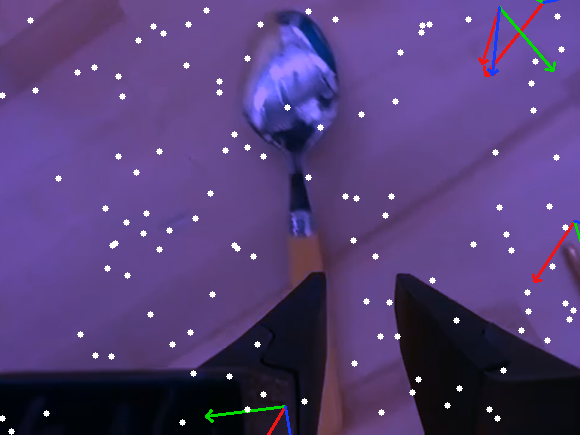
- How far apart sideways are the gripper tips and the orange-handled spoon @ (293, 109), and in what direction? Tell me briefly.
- Maybe 0.9 inches left.
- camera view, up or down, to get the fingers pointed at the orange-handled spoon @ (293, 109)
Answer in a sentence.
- It's up.
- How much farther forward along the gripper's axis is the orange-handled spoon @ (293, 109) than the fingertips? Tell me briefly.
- 2.8 inches along the approach axis.
